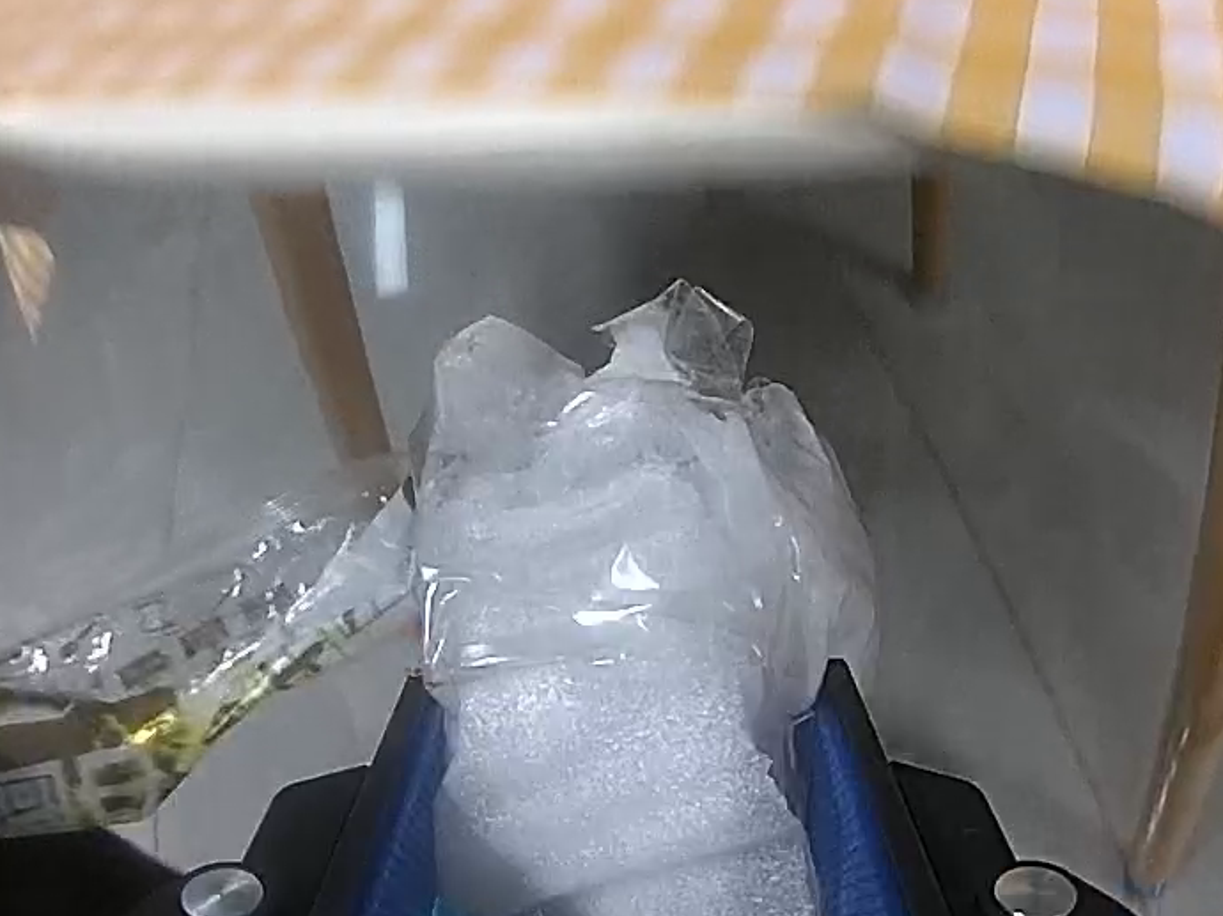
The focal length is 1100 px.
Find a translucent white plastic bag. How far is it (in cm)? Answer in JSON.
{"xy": [635, 543], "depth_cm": 12.3}
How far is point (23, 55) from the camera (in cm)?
24.6
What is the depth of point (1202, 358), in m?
0.993
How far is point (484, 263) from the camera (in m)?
1.253
